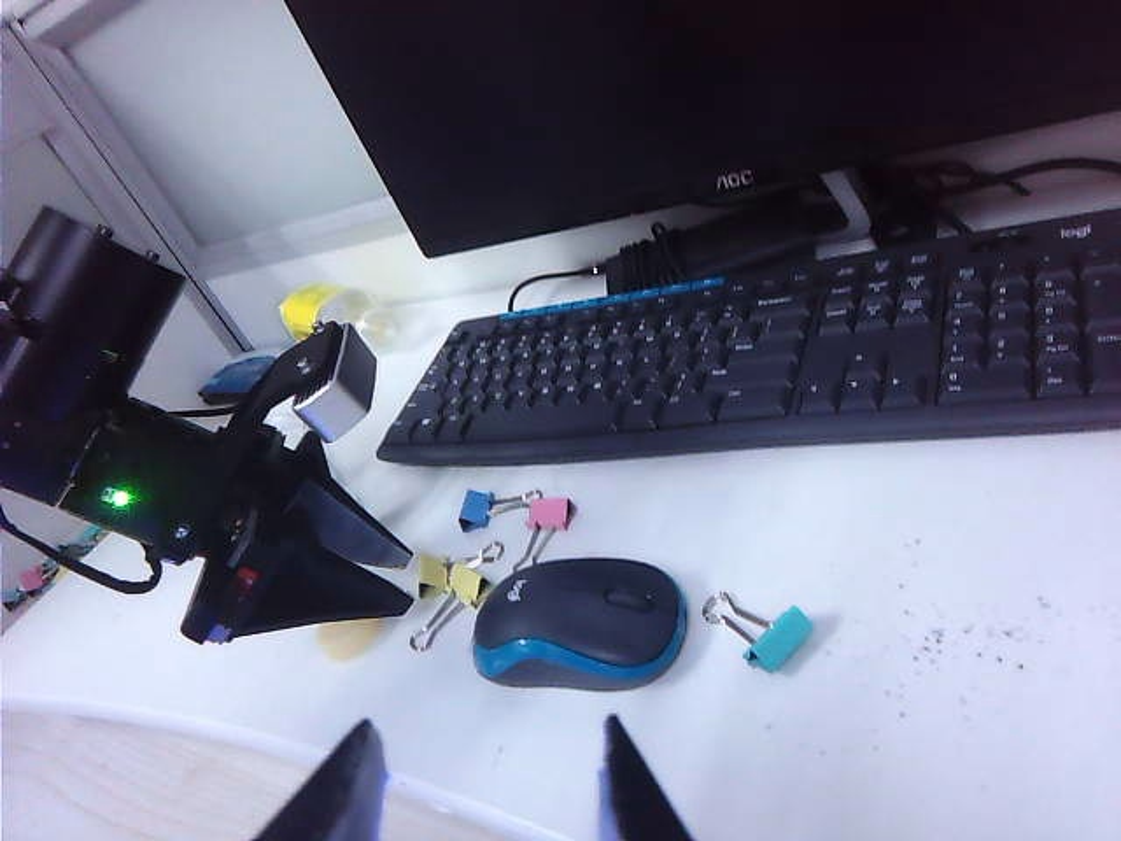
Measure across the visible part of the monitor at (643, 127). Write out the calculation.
Real size: about 42.8 cm
Edge pixels: (354, 127), (1030, 127)
Apparent size = 1030 - 354 = 676 px
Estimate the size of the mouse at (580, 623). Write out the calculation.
Real size: about 9.3 cm
Edge pixels: (475, 623), (685, 623)
Apparent size = 685 - 475 = 210 px
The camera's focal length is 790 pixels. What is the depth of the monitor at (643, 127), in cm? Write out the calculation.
Depth = focal length * real size / apparent size = 790 * 42.8 / 676 = 50.0 cm
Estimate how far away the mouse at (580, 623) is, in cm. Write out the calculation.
Depth = focal length * real size / apparent size = 790 * 9.3 / 210 = 35.0 cm
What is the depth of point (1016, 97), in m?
0.38
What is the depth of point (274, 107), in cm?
75.6
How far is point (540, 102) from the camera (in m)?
0.50
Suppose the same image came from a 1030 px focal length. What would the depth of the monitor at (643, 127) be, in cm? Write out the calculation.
Depth = focal length * real size / apparent size = 1030 * 42.8 / 676 = 65.2 cm
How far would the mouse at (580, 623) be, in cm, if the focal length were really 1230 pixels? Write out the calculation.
Depth = focal length * real size / apparent size = 1230 * 9.3 / 210 = 54.5 cm
